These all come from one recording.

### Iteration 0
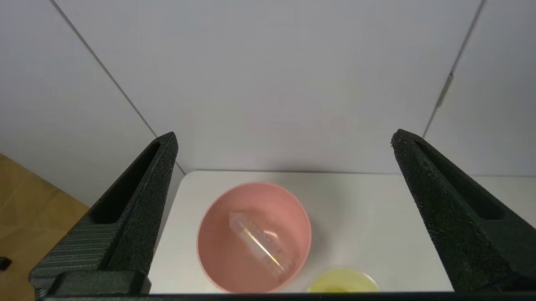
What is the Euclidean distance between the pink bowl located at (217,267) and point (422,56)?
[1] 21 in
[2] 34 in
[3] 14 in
[3]
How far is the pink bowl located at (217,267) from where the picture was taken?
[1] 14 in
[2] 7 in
[1]
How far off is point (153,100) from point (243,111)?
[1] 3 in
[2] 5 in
[2]
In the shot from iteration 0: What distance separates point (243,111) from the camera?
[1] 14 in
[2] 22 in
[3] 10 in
[1]

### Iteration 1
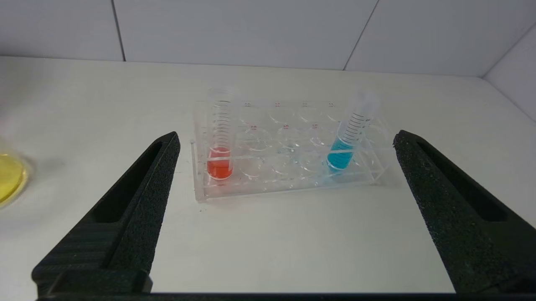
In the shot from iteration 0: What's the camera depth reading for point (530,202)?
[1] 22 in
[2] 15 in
[2]
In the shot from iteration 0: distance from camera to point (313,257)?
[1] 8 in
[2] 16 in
[2]
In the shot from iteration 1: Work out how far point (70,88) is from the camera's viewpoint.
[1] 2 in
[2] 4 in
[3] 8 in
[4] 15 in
[4]
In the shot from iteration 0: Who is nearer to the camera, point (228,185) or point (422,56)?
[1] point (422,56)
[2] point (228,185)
[1]
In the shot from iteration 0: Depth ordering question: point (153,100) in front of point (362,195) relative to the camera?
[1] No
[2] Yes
[2]
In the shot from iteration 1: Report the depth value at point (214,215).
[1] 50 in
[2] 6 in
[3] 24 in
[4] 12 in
[4]
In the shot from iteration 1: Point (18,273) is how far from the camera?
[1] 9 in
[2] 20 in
[1]
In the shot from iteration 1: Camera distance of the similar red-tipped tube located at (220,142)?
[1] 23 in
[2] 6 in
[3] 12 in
[3]
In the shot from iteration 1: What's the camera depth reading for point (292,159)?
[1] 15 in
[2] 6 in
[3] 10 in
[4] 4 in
[1]
